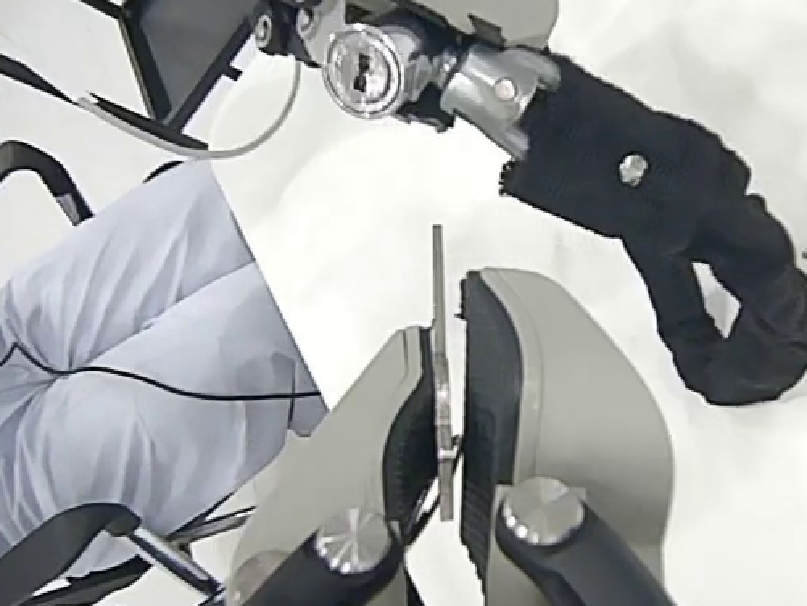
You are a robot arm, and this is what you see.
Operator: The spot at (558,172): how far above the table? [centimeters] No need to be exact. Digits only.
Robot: 24
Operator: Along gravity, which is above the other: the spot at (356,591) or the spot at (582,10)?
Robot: spot at (356,591)
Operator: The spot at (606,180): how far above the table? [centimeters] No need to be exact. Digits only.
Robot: 23
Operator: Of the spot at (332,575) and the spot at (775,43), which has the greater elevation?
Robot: spot at (332,575)
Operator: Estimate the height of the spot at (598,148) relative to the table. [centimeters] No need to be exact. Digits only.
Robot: 23
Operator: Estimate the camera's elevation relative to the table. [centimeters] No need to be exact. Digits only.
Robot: 38
